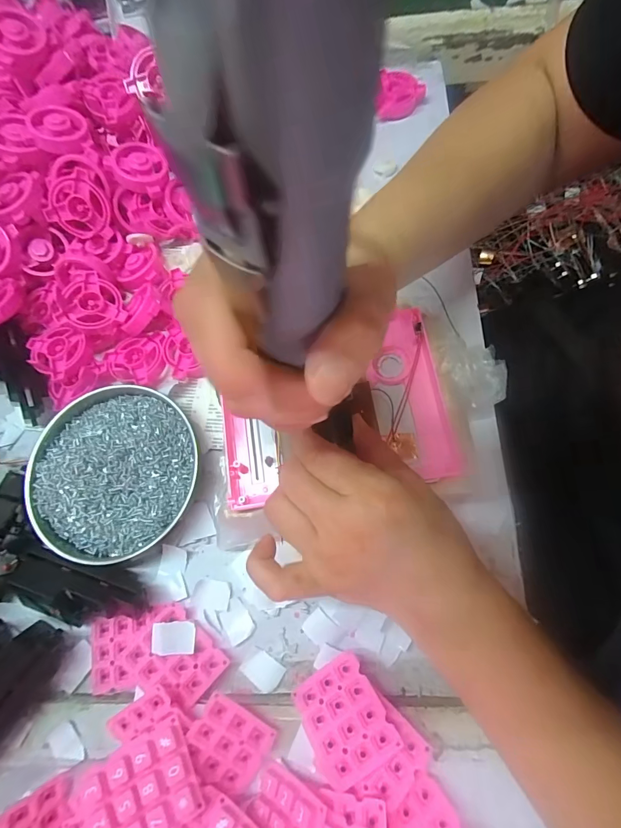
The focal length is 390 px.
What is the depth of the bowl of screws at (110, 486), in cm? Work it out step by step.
Endpoints: (110, 385), (110, 565)
Actual size ≈ 14.5 cm
Size in the image = 565 - 385 = 180 px
Depth = focal length × actual size / size in the image = 390 × 14.5 / 180 = 31.4 cm
